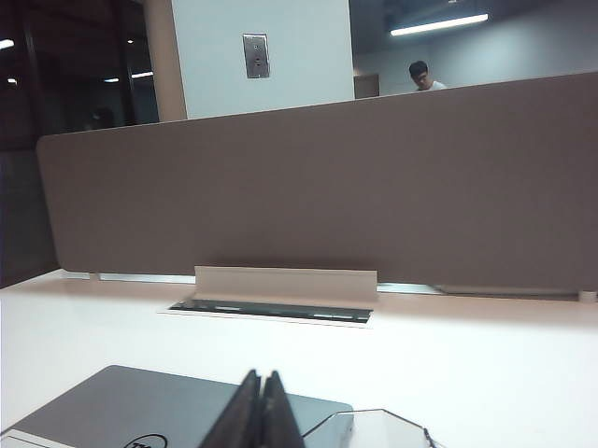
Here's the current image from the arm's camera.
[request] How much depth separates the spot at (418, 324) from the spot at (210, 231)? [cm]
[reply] About 22.9 centimeters
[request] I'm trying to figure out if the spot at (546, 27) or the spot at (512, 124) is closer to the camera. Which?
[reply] The spot at (512, 124)
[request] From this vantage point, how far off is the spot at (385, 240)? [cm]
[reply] About 74.0 centimeters
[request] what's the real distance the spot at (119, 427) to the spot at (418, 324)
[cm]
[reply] About 41.7 centimeters
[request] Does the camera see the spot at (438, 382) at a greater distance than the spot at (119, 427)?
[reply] Yes
